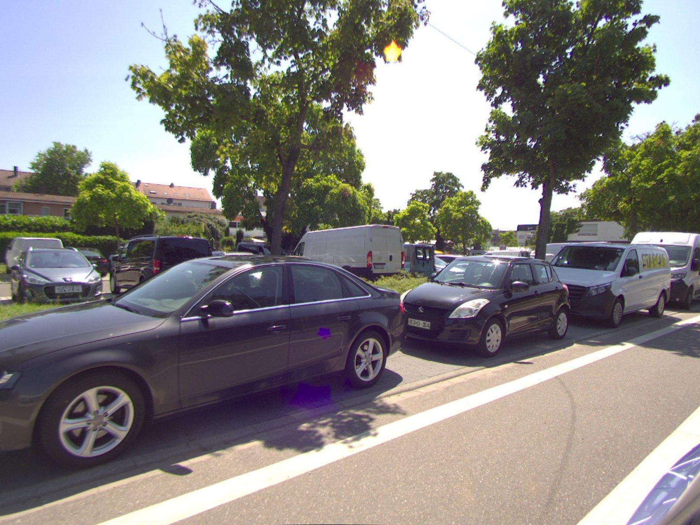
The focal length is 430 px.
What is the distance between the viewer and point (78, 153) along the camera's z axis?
71194mm

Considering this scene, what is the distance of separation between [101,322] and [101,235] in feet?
111

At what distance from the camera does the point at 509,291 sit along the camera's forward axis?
7.10 m

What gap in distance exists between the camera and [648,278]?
11.0 meters

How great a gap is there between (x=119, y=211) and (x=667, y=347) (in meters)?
27.9

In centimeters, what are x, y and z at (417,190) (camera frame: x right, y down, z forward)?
(1031, -1071, 6688)

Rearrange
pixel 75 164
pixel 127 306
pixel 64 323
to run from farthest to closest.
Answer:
1. pixel 75 164
2. pixel 127 306
3. pixel 64 323

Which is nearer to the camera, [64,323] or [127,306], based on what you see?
[64,323]

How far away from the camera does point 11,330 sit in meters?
3.21

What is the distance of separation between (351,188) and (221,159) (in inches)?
973

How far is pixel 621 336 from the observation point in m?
8.87

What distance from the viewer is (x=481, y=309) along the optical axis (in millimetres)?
6454

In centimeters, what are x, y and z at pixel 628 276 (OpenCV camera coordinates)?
(636, 31, 1022)

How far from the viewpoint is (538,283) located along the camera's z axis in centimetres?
786

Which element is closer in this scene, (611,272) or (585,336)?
(585,336)

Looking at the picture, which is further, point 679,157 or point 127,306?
point 679,157

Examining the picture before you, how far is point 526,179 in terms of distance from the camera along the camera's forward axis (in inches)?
641

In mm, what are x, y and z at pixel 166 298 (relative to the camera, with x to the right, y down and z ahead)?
(-1600, 303, 3736)

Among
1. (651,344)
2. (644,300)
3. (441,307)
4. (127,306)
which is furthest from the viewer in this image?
(644,300)

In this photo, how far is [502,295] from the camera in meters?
6.97

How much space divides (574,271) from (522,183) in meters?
6.83

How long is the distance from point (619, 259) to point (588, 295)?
155 cm

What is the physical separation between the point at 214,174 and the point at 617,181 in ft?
89.9
